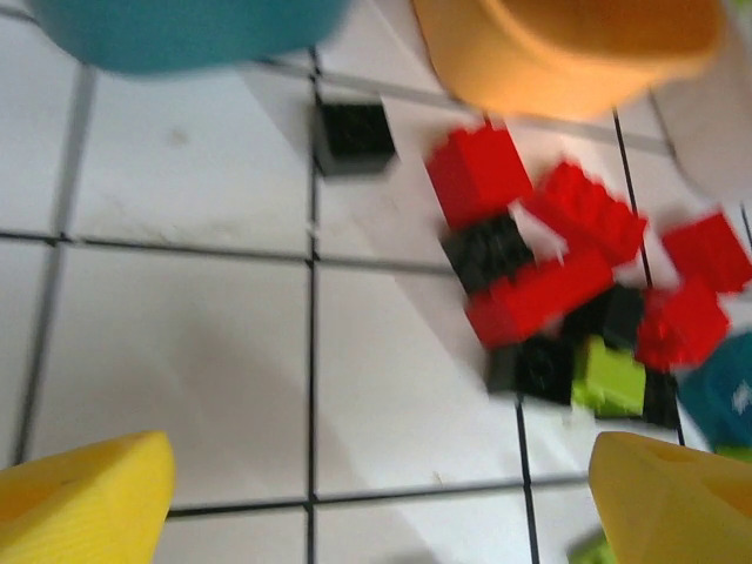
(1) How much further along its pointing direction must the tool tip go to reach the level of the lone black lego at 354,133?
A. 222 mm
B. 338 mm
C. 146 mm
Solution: C.
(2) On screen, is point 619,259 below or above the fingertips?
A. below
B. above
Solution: B.
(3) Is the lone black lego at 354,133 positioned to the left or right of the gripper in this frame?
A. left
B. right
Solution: A.
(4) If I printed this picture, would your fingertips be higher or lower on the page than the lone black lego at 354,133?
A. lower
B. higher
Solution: A.
